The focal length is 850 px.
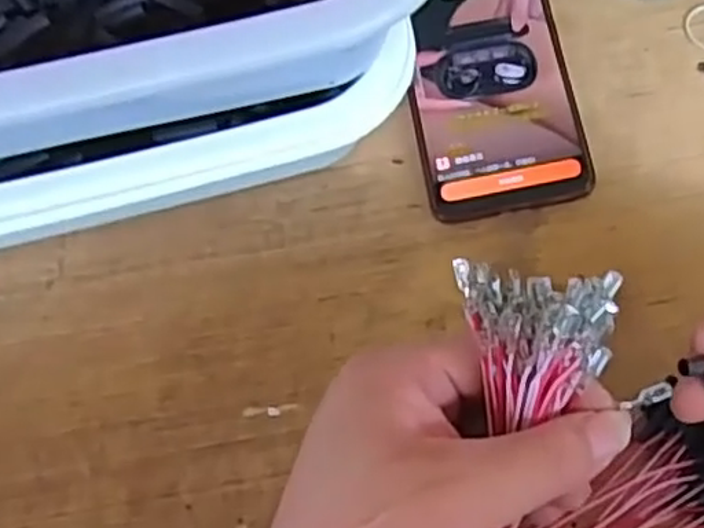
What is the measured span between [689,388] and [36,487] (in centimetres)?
26.9

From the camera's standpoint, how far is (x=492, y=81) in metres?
0.405

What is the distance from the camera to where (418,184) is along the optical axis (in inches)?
15.81

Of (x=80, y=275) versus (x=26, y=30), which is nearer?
(x=26, y=30)

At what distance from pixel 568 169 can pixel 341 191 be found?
10.8cm

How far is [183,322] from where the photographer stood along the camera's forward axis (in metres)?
0.398

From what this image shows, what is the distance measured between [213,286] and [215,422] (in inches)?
2.45

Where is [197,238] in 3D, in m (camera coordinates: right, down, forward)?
(-0.070, -0.012, 0.414)

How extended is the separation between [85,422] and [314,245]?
12.2cm

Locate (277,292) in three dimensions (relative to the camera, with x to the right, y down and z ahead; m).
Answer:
(-0.032, 0.012, 0.397)

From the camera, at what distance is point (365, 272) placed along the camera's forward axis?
15.47 inches

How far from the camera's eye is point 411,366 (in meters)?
0.274

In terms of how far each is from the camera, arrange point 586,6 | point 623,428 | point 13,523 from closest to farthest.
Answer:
point 623,428 < point 13,523 < point 586,6

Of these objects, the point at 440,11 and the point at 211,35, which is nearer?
the point at 211,35

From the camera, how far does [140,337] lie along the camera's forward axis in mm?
399

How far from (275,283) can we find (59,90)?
15.6cm

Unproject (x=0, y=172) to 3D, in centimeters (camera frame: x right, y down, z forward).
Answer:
(-13.0, -3.5, 34.7)

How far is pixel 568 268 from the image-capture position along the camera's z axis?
1.238 ft

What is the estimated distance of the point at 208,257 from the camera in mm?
410

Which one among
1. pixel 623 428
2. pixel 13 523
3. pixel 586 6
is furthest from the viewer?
pixel 586 6

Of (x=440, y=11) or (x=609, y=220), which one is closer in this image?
(x=609, y=220)

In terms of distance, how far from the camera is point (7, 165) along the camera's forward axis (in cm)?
34.6

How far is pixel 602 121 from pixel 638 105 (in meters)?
0.021
